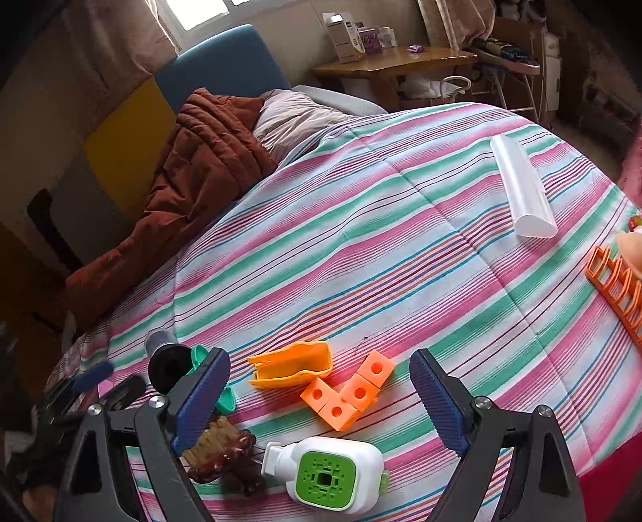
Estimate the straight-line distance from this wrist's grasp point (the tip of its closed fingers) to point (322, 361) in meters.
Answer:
0.04

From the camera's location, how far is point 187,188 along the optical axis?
33.5 centimetres

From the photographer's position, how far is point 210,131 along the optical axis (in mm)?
333

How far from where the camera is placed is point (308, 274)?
0.754ft

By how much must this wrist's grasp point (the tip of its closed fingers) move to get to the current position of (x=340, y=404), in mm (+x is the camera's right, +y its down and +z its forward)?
(12, 42, 15)

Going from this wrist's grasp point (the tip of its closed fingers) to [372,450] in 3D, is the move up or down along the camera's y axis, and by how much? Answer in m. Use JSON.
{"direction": "down", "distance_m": 0.056}

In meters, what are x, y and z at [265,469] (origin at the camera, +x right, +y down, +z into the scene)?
(-0.036, 0.124, 0.126)

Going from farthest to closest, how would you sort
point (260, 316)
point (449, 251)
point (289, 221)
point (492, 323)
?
1. point (289, 221)
2. point (260, 316)
3. point (449, 251)
4. point (492, 323)

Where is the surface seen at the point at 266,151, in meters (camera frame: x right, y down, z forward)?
(-0.088, -0.214, 0.363)

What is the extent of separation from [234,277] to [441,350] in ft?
0.71

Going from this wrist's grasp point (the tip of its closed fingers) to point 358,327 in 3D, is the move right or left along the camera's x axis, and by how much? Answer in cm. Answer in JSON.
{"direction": "right", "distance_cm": 2.9}

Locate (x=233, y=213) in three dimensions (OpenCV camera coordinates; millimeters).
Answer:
(-113, -89, 304)

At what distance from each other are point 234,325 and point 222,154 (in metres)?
0.27

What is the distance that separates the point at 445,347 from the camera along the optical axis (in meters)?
0.16

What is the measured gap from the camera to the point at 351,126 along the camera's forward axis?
33.1cm

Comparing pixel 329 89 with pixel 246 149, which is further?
pixel 329 89

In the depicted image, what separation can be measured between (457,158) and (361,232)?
0.548 ft

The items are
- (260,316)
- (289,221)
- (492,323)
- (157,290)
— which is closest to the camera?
(492,323)

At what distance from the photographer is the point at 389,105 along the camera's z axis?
593 millimetres

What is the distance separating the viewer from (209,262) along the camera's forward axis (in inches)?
11.37

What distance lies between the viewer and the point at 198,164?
0.33 m

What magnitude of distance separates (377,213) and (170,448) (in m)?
0.24

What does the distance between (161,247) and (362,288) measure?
0.973 feet

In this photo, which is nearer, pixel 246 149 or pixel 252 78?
pixel 246 149

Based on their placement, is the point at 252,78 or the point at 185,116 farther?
the point at 252,78

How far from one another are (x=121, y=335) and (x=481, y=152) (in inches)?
22.77

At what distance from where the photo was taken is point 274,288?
0.776 feet
